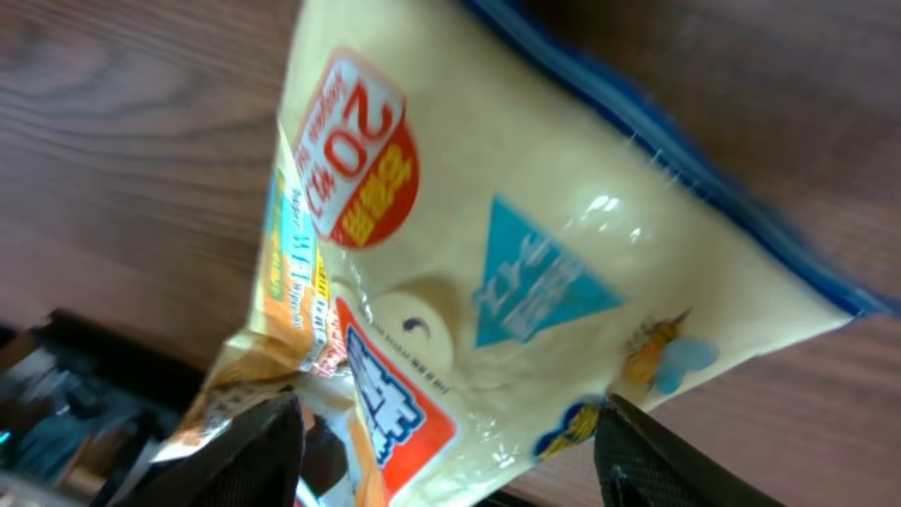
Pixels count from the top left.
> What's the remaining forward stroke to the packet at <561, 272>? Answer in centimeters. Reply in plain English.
Something like 0.9 centimetres.
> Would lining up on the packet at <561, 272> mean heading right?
Yes
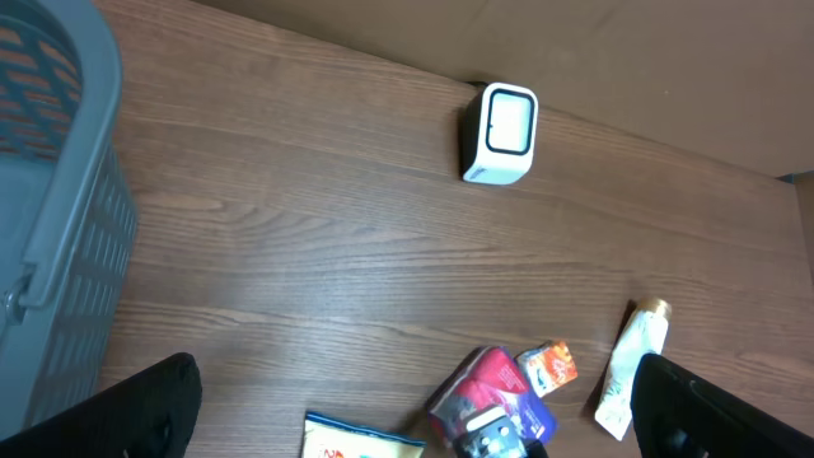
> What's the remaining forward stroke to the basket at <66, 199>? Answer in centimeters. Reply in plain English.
Something like 11.6 centimetres.
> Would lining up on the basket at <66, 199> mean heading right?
No
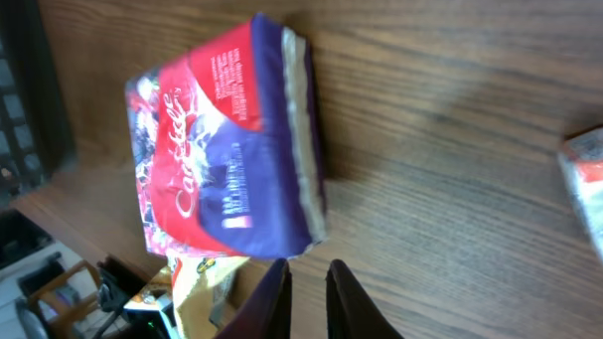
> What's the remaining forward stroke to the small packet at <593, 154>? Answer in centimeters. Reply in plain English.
Something like 5.5 centimetres.
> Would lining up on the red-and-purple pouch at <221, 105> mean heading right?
No
